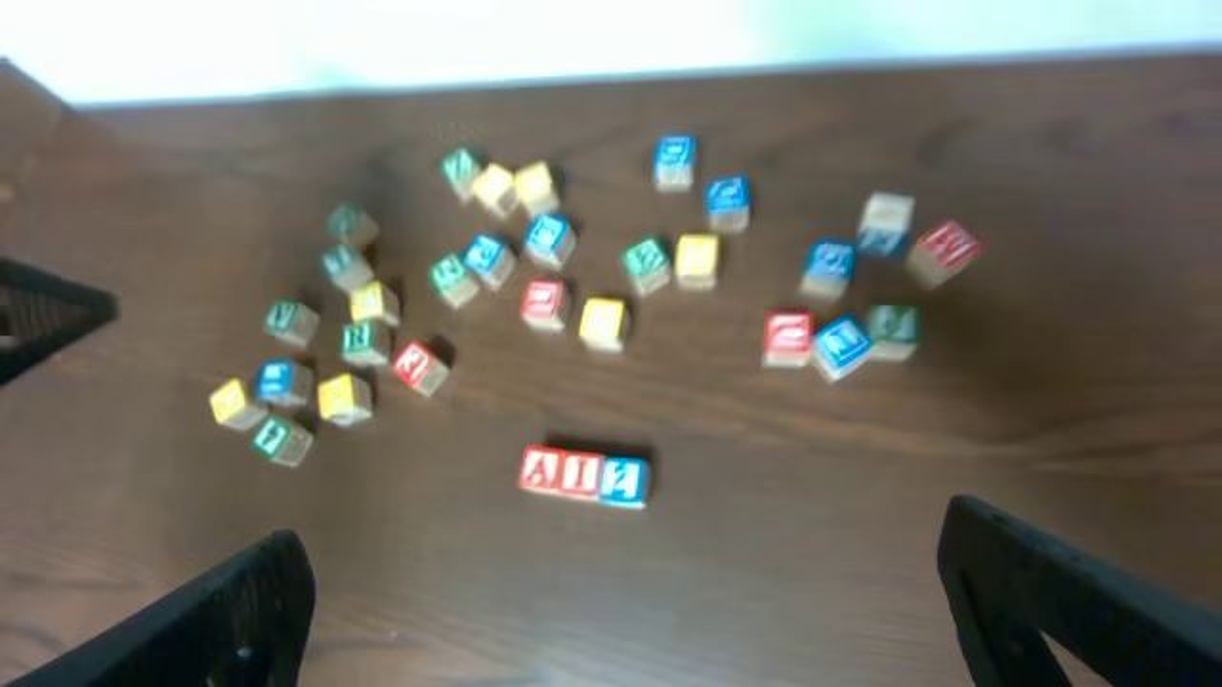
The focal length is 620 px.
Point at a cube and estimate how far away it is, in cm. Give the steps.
Location: (842, 340)
Edges: (816, 365), (864, 331)
Size in pixels = √((864 - 816)² + (365 - 331)²) = 59 px
True size ≈ 4.0 cm
Depth = focal length × true size / size in pixels = 620 × 4.0 / 59 = 42.0 cm
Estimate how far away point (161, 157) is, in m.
0.73
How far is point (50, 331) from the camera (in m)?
0.30
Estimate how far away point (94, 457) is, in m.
0.58
